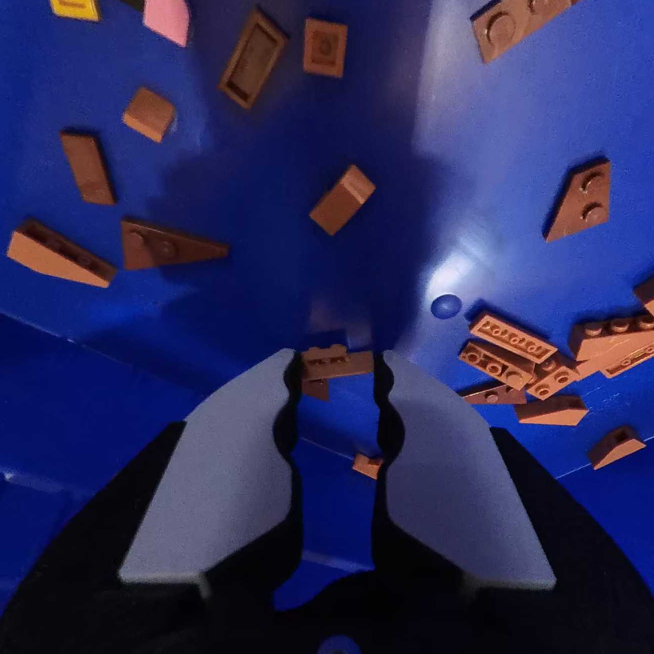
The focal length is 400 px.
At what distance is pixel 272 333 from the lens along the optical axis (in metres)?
0.14

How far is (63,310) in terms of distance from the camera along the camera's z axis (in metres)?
0.14

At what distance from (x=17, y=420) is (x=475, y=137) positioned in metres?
0.15

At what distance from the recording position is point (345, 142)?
0.10 m

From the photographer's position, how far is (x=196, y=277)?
129 mm

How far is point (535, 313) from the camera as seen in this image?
13.2 cm

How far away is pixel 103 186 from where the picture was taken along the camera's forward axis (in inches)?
4.28

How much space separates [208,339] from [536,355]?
0.12 m

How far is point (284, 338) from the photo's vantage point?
5.66 inches

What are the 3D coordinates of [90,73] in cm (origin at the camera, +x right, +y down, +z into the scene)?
(-5.0, -5.3, 9.7)

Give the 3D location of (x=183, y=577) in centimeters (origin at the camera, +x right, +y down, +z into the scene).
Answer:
(-2.2, 3.9, 5.8)

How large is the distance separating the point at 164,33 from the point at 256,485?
91 mm

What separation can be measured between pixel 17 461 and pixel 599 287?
0.18m

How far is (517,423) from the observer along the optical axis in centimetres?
17.1

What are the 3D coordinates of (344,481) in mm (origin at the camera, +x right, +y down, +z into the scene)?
(9, 75, 182)

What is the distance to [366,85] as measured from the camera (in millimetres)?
96

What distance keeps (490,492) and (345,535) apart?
110 millimetres

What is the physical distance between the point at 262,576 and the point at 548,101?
115 mm
